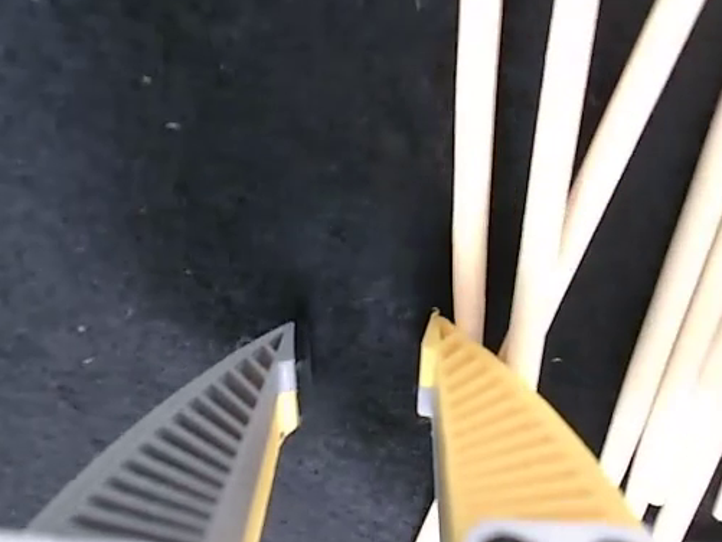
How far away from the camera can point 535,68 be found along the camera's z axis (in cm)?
10.3

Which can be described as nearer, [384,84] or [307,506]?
[384,84]

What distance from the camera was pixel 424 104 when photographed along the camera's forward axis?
0.345 feet

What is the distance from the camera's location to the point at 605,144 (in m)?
0.11

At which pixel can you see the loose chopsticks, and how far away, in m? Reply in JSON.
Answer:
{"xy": [558, 120], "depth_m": 0.103}

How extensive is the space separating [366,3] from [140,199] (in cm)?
5.0

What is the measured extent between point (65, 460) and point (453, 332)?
8.6 cm

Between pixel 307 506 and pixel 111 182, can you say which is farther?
pixel 307 506

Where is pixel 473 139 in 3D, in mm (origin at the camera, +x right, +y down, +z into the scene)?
(18, -21, 105)

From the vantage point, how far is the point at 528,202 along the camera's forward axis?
0.11 meters

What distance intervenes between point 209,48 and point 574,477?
0.08 metres

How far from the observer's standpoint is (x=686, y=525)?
0.14 meters

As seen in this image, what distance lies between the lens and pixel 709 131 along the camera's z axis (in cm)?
10.8

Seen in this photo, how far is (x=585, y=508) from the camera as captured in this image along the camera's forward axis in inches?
3.24

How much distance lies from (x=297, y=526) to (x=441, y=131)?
0.308 ft

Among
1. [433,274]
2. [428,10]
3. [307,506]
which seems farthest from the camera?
[307,506]

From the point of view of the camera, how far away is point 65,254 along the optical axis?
11.6cm

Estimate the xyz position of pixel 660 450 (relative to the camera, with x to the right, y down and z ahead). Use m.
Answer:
(0.060, 0.036, 0.136)
